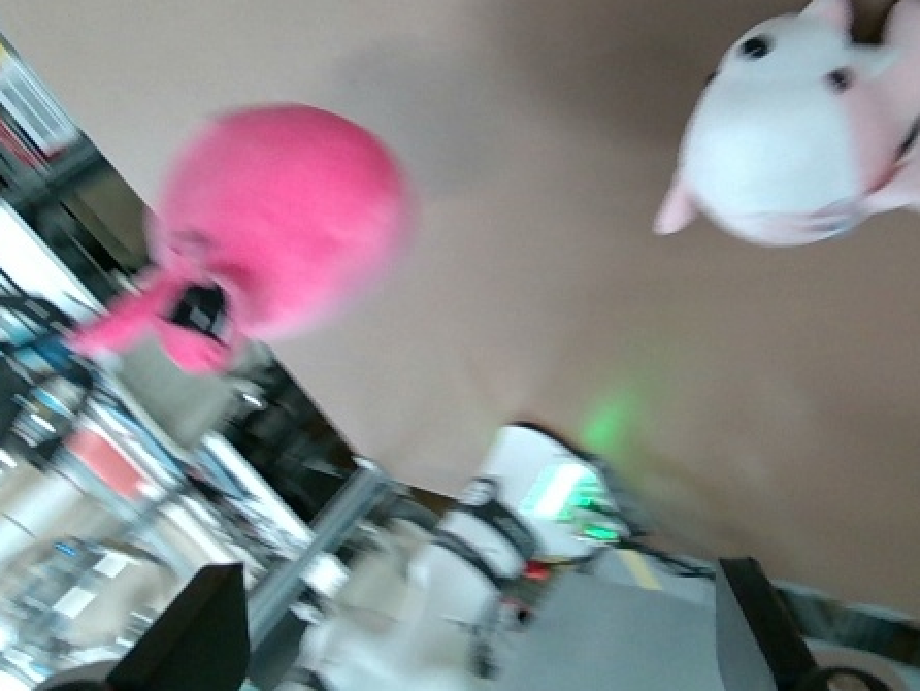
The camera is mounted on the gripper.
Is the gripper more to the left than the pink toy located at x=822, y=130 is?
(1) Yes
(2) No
1
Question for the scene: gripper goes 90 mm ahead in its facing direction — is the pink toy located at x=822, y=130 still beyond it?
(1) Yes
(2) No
1
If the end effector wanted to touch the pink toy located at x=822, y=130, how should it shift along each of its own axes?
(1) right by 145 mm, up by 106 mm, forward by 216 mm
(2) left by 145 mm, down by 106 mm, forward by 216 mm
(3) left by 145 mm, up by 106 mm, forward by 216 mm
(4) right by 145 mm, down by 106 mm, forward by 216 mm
1
